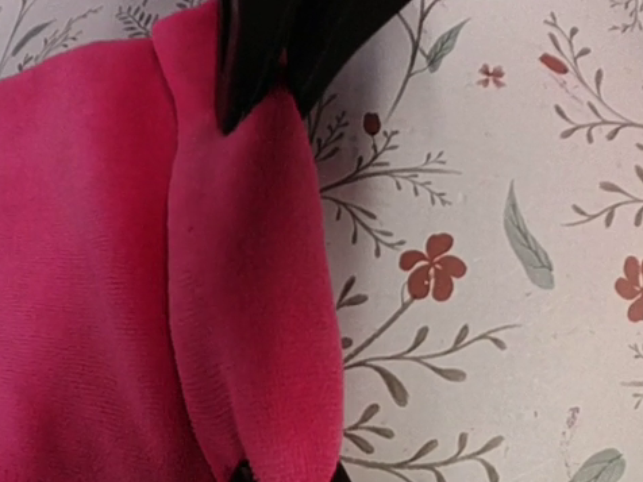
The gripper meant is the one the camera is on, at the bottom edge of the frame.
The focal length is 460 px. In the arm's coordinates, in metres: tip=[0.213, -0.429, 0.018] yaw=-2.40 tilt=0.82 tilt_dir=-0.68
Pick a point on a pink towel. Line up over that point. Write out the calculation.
Pink towel: at (64, 218)
Going straight down, the gripper lands at: (299, 470)
Gap right in the image: about -0.071 m
Gap up in the image: about 0.069 m
Image right, in the arm's axes = (cos(yaw), sin(yaw)) = (cos(-2.40), sin(-2.40)) = (-0.737, -0.675)
Image up, in the arm's axes = (-sin(yaw), cos(yaw)) = (0.675, -0.737)
Move = gap right * image right + gap up * image up = -0.071 * (-0.737, -0.675) + 0.069 * (0.675, -0.737) = (0.099, -0.003) m
Target = tip + move = (0.213, -0.429) + (0.099, -0.003) = (0.312, -0.432) m
Length of the move = sqrt(0.099^2 + (-0.003)^2) = 0.099 m
Lined up already (within 0.02 m)? 0.099 >= 0.02, so no
